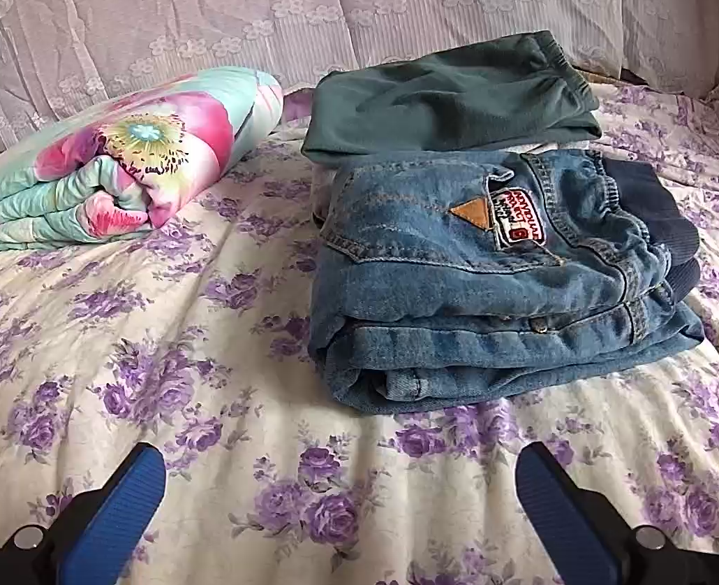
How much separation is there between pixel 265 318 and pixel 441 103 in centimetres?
22.4

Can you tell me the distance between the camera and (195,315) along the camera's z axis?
0.832ft

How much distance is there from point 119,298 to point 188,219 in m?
0.134

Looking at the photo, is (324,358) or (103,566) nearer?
(103,566)

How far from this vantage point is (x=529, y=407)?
0.600 feet

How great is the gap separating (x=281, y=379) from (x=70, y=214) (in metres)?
0.300

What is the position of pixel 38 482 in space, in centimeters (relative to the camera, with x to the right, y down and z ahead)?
(-14.5, 8.3, 14.0)

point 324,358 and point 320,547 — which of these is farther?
point 324,358

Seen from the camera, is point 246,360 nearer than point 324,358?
No

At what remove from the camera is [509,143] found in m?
0.313

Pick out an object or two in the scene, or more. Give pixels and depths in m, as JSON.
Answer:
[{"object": "folded floral quilt", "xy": [113, 178], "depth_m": 0.336}, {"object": "flowered bedspread", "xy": [176, 402], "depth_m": 0.196}]

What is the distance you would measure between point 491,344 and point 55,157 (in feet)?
1.385

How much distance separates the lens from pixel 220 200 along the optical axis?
42.1 centimetres

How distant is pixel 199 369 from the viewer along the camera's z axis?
21.7 cm

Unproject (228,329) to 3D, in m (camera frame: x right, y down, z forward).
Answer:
(-0.077, 0.021, 0.245)

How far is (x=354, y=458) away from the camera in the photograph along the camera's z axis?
168 millimetres

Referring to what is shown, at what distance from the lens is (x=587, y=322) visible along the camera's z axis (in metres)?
0.186

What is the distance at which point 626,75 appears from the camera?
570 millimetres
